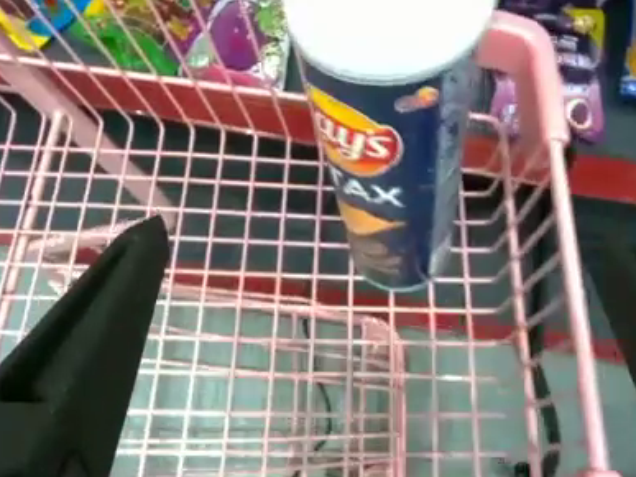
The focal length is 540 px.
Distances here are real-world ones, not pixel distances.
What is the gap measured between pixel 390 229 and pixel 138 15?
1.350ft

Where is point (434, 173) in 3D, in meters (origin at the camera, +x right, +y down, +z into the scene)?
(0.048, -0.026, 0.218)

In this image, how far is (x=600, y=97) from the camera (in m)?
0.501

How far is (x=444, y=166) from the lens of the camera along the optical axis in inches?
8.68

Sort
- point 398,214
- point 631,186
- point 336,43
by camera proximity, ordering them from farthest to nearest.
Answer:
point 631,186 > point 398,214 > point 336,43

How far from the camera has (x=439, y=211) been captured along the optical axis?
0.253 metres

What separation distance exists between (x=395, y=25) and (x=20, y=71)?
0.348m

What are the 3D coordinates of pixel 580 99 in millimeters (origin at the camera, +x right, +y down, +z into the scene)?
(250, -131, 499)

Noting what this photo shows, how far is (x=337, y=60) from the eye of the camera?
6.53 inches

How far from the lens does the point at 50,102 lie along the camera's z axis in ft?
1.454

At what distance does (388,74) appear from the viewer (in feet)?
0.536

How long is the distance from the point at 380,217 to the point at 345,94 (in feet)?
0.279

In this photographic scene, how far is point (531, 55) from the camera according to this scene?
273mm

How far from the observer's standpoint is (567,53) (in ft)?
1.716

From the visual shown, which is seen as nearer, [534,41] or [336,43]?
[336,43]

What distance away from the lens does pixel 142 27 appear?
0.535 metres

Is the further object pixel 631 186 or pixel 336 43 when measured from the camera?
pixel 631 186

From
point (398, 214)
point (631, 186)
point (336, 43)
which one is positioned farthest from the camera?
point (631, 186)

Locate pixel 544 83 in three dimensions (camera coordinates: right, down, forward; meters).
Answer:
(0.114, -0.078, 0.265)

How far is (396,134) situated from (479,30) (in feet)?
0.138

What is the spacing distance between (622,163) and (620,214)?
462mm

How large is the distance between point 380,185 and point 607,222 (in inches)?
31.94
